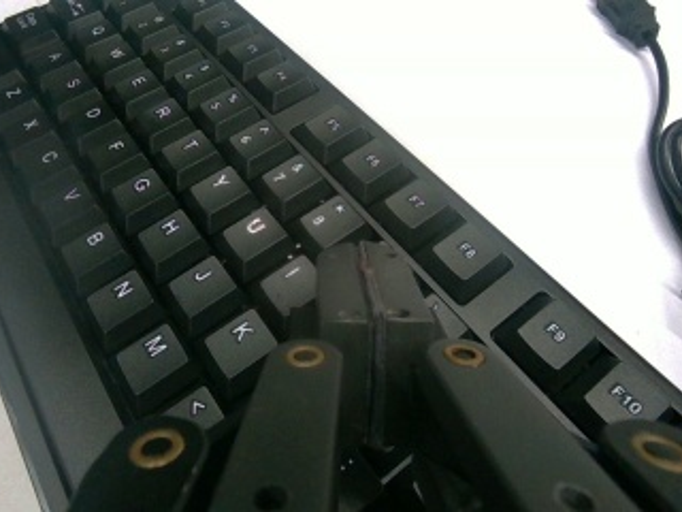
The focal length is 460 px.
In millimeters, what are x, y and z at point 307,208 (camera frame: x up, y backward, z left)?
(14, -130, 9)

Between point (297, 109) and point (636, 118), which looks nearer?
point (297, 109)

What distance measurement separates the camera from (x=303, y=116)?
0.150 metres

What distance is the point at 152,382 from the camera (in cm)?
10.4

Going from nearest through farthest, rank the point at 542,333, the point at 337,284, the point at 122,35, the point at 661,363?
the point at 337,284 → the point at 542,333 → the point at 661,363 → the point at 122,35

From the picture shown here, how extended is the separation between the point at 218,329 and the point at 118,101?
9.4cm

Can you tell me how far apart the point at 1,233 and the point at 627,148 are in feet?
0.682

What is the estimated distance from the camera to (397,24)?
205 mm

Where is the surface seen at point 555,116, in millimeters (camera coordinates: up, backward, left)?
(53, -179, -81)

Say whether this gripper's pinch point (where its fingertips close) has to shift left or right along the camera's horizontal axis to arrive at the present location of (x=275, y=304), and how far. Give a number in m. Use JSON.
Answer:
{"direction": "left", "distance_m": 0.018}

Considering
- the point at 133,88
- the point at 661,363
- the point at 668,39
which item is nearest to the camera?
the point at 661,363

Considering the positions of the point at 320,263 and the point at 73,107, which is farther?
the point at 73,107

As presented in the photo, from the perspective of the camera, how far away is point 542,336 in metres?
0.109

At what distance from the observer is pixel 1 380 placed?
0.109 meters

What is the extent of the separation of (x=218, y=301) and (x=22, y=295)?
0.054 meters

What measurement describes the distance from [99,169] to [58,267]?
0.032 metres

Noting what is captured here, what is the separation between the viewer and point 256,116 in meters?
0.148

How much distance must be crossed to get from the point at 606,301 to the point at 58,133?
0.593 ft

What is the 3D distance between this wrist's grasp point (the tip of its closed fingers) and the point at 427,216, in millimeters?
30

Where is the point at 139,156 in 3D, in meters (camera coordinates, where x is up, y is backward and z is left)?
(0.030, -0.138, 0.062)

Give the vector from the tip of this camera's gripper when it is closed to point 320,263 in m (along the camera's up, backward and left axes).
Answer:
(0.005, 0.019, 0.007)

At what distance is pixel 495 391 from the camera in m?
0.061

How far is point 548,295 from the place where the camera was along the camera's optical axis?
0.117 metres

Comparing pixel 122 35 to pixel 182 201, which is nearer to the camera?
pixel 182 201

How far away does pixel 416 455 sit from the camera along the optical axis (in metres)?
0.076

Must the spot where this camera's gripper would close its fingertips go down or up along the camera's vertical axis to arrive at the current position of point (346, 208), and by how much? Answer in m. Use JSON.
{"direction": "up", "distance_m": 0.019}

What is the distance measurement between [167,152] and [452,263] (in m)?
0.090
